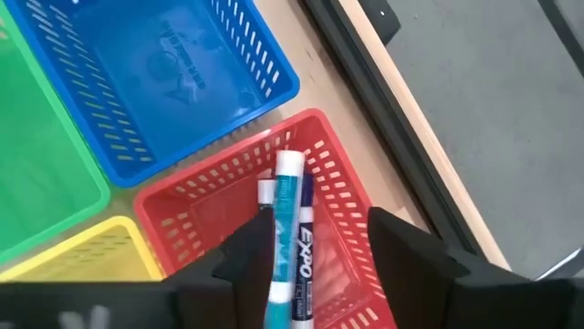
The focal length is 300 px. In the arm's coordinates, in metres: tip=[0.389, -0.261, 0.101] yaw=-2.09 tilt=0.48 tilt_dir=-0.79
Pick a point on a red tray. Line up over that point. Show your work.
Red tray: at (227, 206)
Where the gripper would land: (291, 207)
Offset right in the picture ~ -0.043 m
Offset up in the picture ~ 0.000 m
Picture right, in the arm's axes = (cos(yaw), sin(yaw)) = (cos(-2.09), sin(-2.09)) = (-0.496, -0.868)
Picture up, in the arm's axes = (-sin(yaw), cos(yaw)) = (0.868, -0.496)
Move = offset right * picture right + offset up * picture up = -0.043 * (-0.496, -0.868) + 0.000 * (0.868, -0.496) = (0.021, 0.037) m
New position = tip + move = (0.389, -0.261) + (0.021, 0.037) = (0.410, -0.224) m
Distance to move = sqrt(0.021**2 + 0.037**2) = 0.043 m
Lined up before moving (within 0.02 m)? 0.043 >= 0.02, so no
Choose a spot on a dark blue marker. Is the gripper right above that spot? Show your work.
Dark blue marker: at (305, 239)
Where the gripper would land: (291, 207)
Offset right in the picture ~ 0.010 m
Offset up in the picture ~ -0.022 m
Picture right, in the arm's axes = (cos(yaw), sin(yaw)) = (cos(-2.09), sin(-2.09)) = (-0.496, -0.868)
Picture up, in the arm's axes = (-sin(yaw), cos(yaw)) = (0.868, -0.496)
Move = offset right * picture right + offset up * picture up = 0.010 * (-0.496, -0.868) + (-0.022) * (0.868, -0.496) = (-0.024, 0.002) m
New position = tip + move = (0.389, -0.261) + (-0.024, 0.002) = (0.365, -0.259) m
Distance to move = sqrt((-0.024)**2 + 0.002**2) = 0.024 m
Lined up (within 0.02 m)? 0.024 >= 0.02, so no
